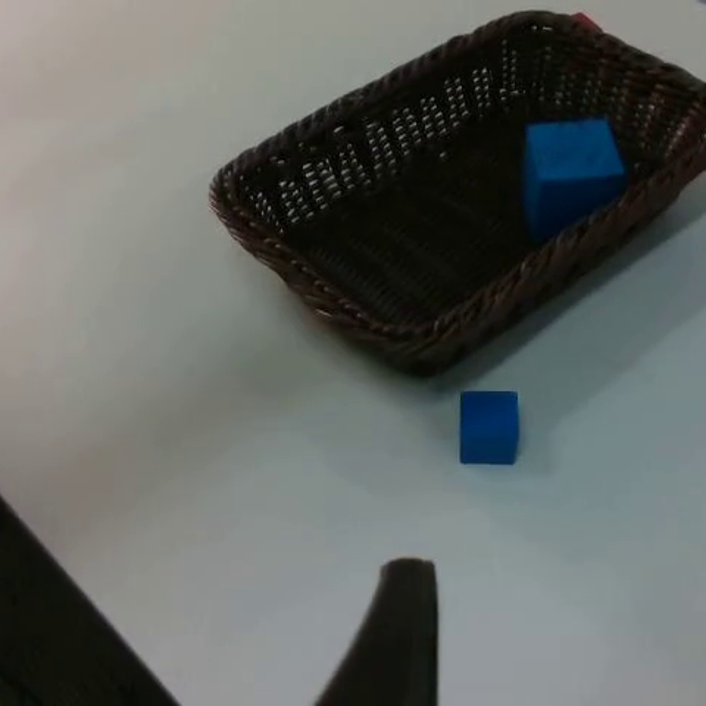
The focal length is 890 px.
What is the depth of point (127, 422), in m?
0.492
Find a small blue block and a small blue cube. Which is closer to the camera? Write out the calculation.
Small blue block: pixel (489, 412), depth ~ 45.0 cm
Small blue cube: pixel (574, 169), depth ~ 51.5 cm
Compare the depths: 45.0 < 51.5
Closer to the camera: small blue block
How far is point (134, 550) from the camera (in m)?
0.440
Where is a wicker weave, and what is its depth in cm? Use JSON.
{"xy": [381, 205], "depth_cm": 58.8}
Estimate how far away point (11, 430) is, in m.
0.493
